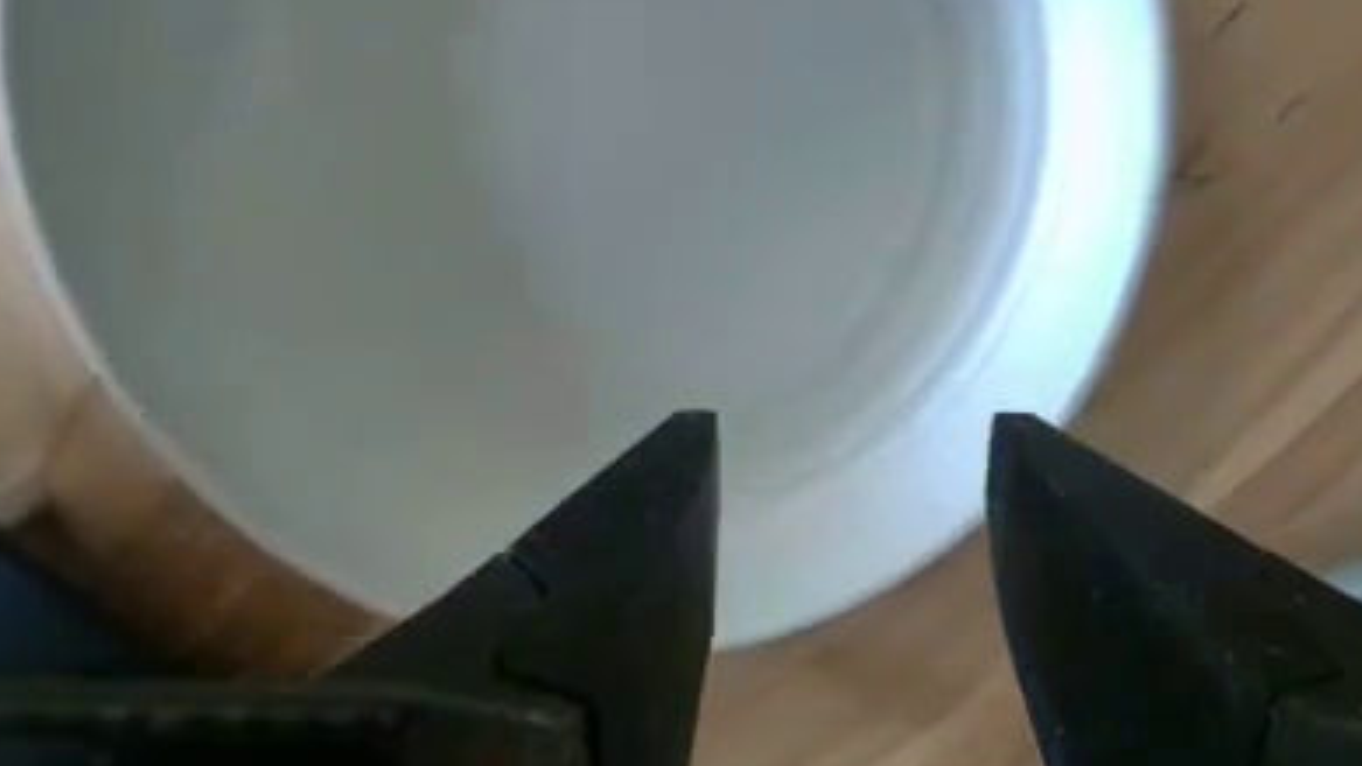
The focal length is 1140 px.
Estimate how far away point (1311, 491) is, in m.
0.212
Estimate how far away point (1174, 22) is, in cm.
19.4
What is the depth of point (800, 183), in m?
0.208
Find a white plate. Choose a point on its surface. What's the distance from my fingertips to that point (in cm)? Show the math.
Where the fingertips would meet: pixel (869, 466), depth ≈ 11.0 cm
White plate: pixel (544, 85), depth ≈ 20.9 cm
Forward = object depth − fingertip depth = 20.9 − 11.0 = 9.9 cm
Right of the fingertips ≈ -5.0 cm
Down from the fingertips ≈ -5.3 cm
Total distance = √(forward² + right² + down²) = √(9.9² + (-5.0)² + (-5.3)²) = 12.3 cm
